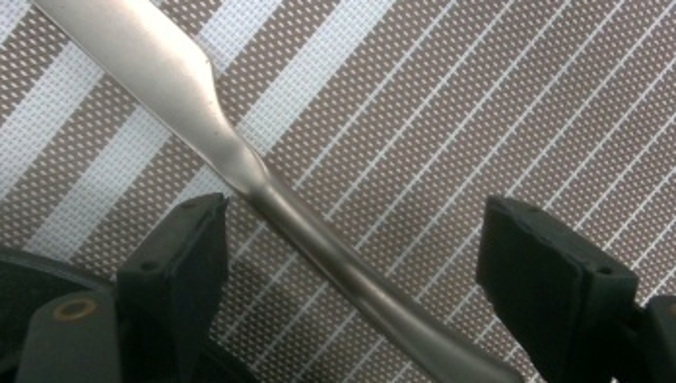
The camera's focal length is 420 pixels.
Operator: How long would a straight line from point (57, 238) to the plain silver metal table knife at (236, 164) be? Round it. Answer in a sentence.
Robot: From point (57, 238) to the plain silver metal table knife at (236, 164) it is 5 centimetres.
Operator: point (57, 238) further from lens than point (645, 146)
Robot: No.
Operator: Range to the plain silver metal table knife at (236, 164)? Round it. Answer in a sentence.
Robot: The image puts the plain silver metal table knife at (236, 164) at a depth of 11 centimetres.
Operator: Between point (284, 208) and point (647, 20), what's the distance? Round it. Answer in a sentence.
Robot: Taking depth into account, point (284, 208) and point (647, 20) are 13 centimetres apart.
